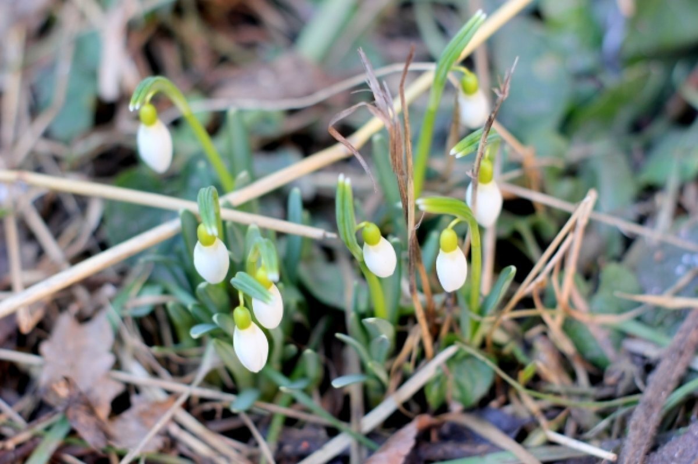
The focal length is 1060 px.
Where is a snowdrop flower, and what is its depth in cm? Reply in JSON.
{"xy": [154, 140], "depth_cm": 33.4}
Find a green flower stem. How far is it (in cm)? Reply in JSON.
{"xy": [437, 93], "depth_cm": 32.6}
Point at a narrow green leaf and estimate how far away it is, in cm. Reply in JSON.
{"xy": [293, 238], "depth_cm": 34.5}
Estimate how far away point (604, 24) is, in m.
0.44
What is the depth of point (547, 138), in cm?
40.0
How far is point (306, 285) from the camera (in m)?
0.36
